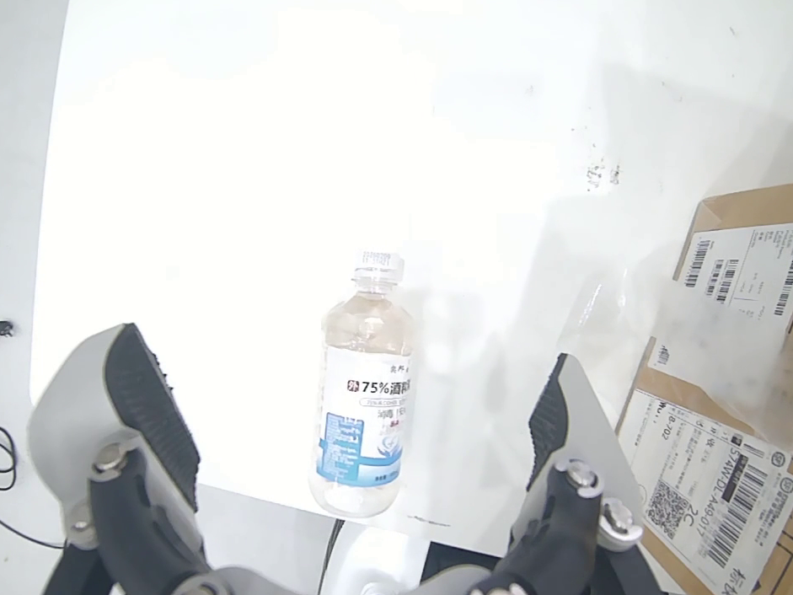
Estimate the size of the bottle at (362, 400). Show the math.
True size ≈ 17.9 cm
Edge pixels: (353, 517), (375, 252)
Size in the image = √((375 − 353)² + (517 − 252)²) = 266 px
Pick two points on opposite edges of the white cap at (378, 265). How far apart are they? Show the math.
True size ≈ 3.0 cm
Edge pixels: (356, 263), (402, 269)
Size in the image = √((402 − 356)² + (269 − 263)²) = 46 px
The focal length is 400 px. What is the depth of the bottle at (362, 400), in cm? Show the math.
Depth = focal length × true size ÷ size in the image = 400 × 17.9 ÷ 266 = 26.9 cm
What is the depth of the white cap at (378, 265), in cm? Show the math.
Depth = focal length × true size ÷ size in the image = 400 × 3.0 ÷ 46 = 26.1 cm
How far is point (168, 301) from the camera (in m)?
0.32
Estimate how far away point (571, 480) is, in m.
0.09
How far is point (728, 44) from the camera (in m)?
0.26
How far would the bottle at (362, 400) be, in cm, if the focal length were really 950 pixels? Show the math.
Depth = focal length × true size ÷ size in the image = 950 × 17.9 ÷ 266 = 63.9 cm
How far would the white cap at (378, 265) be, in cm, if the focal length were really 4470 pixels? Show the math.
Depth = focal length × true size ÷ size in the image = 4470 × 3.0 ÷ 46 = 291.5 cm
